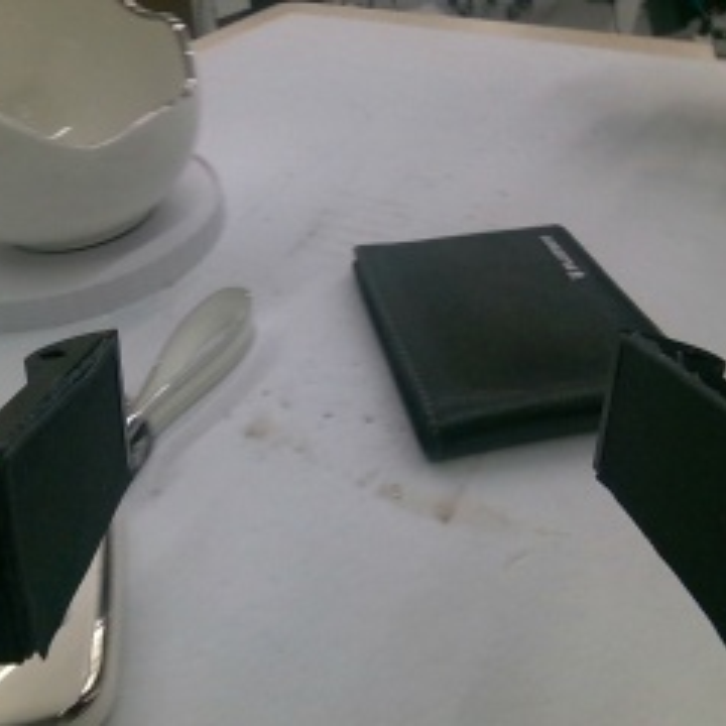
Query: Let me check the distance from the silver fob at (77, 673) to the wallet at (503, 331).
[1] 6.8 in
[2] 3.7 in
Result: [1] 6.8 in
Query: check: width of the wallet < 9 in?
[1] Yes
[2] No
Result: [1] Yes
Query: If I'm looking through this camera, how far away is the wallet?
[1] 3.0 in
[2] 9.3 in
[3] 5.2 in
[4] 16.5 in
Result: [2] 9.3 in
